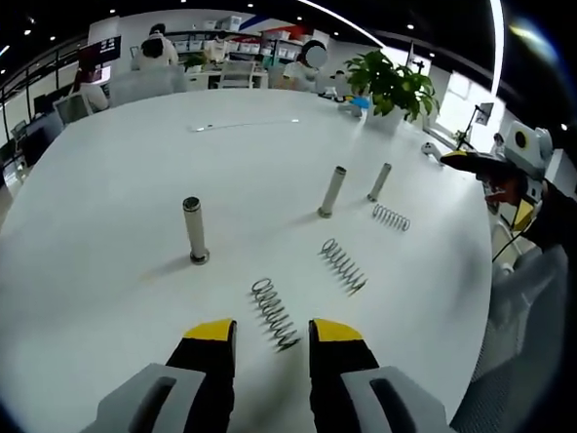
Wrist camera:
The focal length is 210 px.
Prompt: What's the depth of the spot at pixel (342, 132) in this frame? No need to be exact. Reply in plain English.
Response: That's 21in.

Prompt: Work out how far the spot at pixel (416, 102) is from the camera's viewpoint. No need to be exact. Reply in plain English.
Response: Its depth is about 22in.

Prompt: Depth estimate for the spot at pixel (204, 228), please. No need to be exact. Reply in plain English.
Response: I'd say 7in.

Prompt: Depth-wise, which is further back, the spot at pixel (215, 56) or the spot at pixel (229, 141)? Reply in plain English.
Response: The spot at pixel (215, 56).

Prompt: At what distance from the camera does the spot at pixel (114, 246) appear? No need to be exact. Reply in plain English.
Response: It's roughly 6in from the lens.

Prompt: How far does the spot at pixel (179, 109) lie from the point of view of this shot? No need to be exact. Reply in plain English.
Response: I'd estimate 19in.

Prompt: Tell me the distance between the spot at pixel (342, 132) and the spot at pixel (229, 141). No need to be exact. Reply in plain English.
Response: Looks like 13in.

